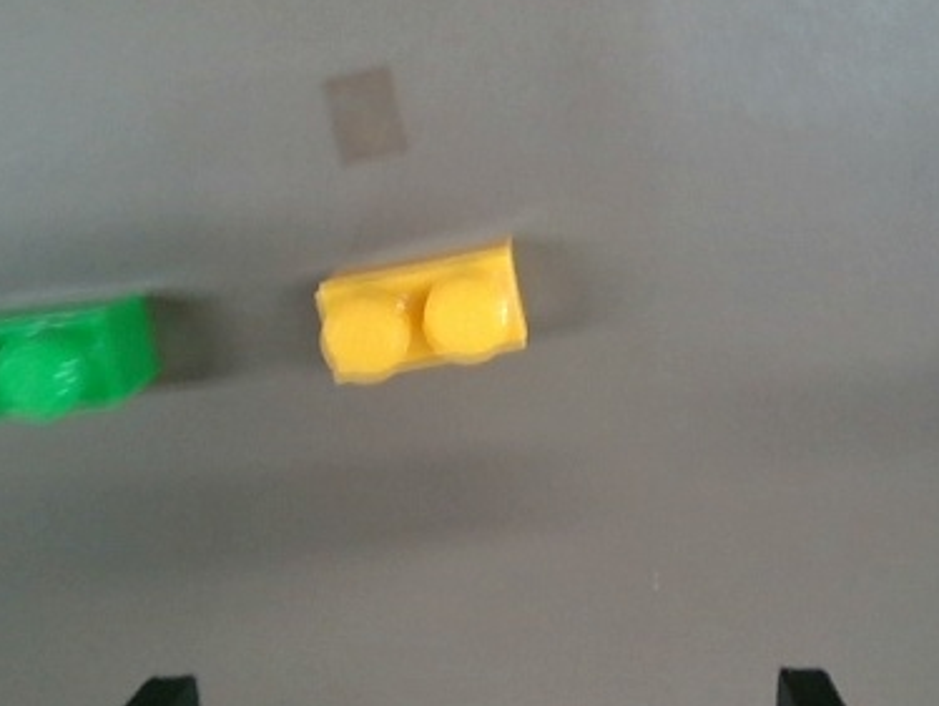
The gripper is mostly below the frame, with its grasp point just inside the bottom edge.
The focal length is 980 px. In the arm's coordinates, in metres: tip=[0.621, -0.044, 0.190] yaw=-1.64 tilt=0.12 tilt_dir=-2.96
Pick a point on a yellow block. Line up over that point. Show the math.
Yellow block: pixel (443, 310)
Where the gripper would land: (509, 383)
Offset right in the picture ≈ -0.018 m
Offset up in the picture ≈ 0.038 m
Picture right, in the arm's axes = (cos(yaw), sin(yaw)) = (cos(-1.64), sin(-1.64)) = (-0.069, -0.998)
Picture up, in the arm's axes = (-sin(yaw), cos(yaw)) = (0.998, -0.069)
Move = offset right × picture right + offset up × picture up = -0.018 × (-0.069, -0.998) + 0.038 × (0.998, -0.069) = (0.039, 0.015) m
Goal = tip + move = (0.621, -0.044) + (0.039, 0.015) = (0.660, -0.029) m
Length of the move = √(0.039² + 0.015²) = 0.042 m
Lined up to begin with (within 0.02 m)? 0.042 ≥ 0.02, so no
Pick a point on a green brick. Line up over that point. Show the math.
Green brick: pixel (48, 363)
Where the gripper would land: (509, 383)
Offset right in the picture ≈ -0.140 m
Offset up in the picture ≈ 0.023 m
Picture right, in the arm's axes = (cos(yaw), sin(yaw)) = (cos(-1.64), sin(-1.64)) = (-0.069, -0.998)
Picture up, in the arm's axes = (-sin(yaw), cos(yaw)) = (0.998, -0.069)
Move = offset right × picture right + offset up × picture up = -0.140 × (-0.069, -0.998) + 0.023 × (0.998, -0.069) = (0.033, 0.138) m
Goal = tip + move = (0.621, -0.044) + (0.033, 0.138) = (0.654, 0.094) m
Length of the move = √(0.033² + 0.138²) = 0.142 m
Lined up to begin with (within 0.02 m)? 0.142 ≥ 0.02, so no
